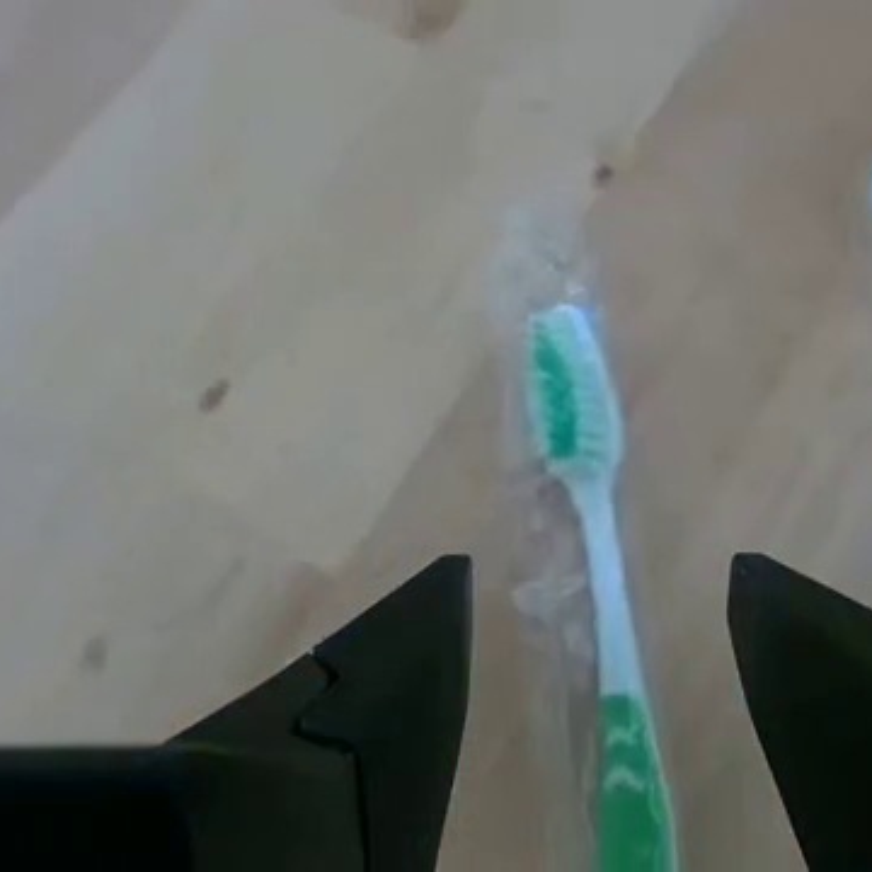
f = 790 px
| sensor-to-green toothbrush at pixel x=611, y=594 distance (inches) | 5 |
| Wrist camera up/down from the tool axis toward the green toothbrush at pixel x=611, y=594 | down |
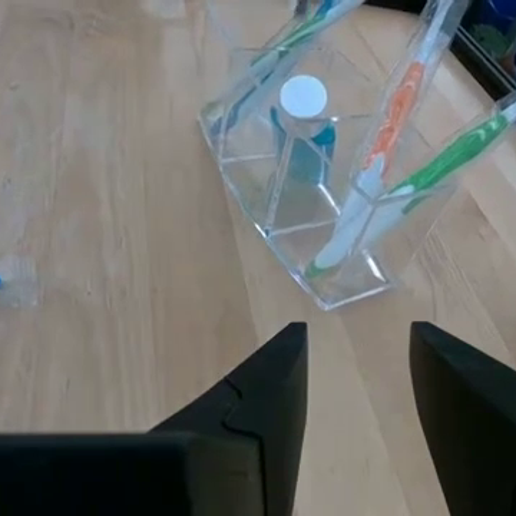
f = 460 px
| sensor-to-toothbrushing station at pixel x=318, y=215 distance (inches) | 11 |
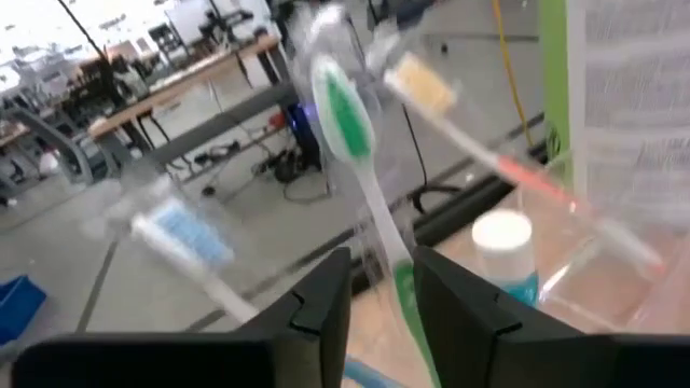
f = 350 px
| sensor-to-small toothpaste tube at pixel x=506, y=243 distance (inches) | 5 |
